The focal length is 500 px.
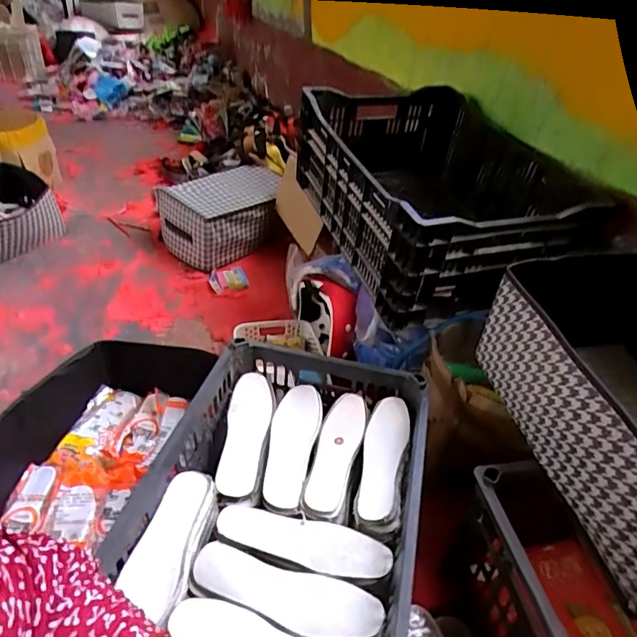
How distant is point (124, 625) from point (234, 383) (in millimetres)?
599

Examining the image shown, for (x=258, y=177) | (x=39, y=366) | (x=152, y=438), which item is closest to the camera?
(x=152, y=438)

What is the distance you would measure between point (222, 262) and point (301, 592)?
116.1cm

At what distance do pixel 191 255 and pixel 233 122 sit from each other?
26.19 inches

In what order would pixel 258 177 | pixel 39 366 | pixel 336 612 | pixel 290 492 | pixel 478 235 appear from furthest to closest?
pixel 258 177
pixel 39 366
pixel 478 235
pixel 290 492
pixel 336 612

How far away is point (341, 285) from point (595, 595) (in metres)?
0.76

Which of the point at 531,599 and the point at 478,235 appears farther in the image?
the point at 478,235

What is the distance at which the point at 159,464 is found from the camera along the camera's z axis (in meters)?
0.67

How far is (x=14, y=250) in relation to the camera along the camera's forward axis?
1652 mm

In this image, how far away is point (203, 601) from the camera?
590mm

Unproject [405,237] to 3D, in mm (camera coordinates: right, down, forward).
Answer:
(138, -128, 793)

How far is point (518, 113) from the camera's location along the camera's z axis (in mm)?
1121

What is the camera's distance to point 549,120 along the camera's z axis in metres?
1.06

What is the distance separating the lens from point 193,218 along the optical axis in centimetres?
149.5

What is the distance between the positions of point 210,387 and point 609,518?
0.56 meters

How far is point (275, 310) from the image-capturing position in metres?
1.44

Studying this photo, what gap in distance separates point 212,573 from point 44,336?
3.234ft

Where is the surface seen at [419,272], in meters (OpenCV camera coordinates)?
(0.166, -0.076, 0.824)

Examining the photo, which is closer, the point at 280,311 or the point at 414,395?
the point at 414,395

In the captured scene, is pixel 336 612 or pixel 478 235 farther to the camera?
pixel 478 235

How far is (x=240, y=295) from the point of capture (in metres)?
1.48

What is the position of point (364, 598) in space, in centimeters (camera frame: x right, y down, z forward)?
(5.5, 33.3, 59.9)

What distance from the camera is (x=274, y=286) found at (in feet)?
4.80
